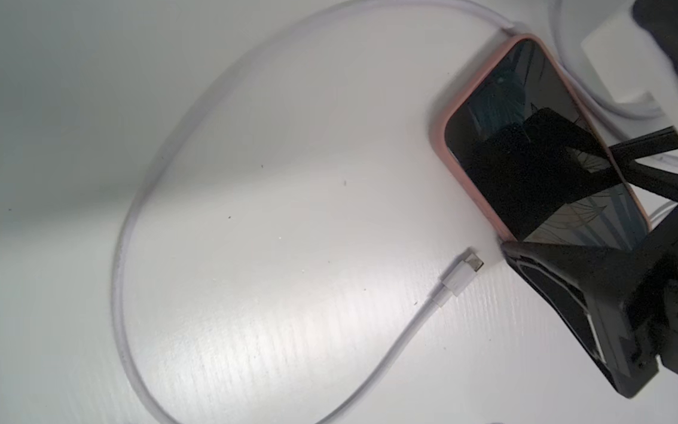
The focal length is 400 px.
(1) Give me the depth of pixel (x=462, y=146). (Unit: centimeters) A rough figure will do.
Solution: 21 cm
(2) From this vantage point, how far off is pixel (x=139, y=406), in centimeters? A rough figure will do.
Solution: 18 cm
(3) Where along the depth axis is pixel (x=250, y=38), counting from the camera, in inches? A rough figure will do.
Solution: 7 in
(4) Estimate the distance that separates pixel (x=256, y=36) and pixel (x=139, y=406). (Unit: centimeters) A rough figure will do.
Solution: 17 cm
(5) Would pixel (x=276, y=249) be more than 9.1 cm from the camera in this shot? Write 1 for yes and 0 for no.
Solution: 1
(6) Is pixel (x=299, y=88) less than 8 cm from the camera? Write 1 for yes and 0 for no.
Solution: 0
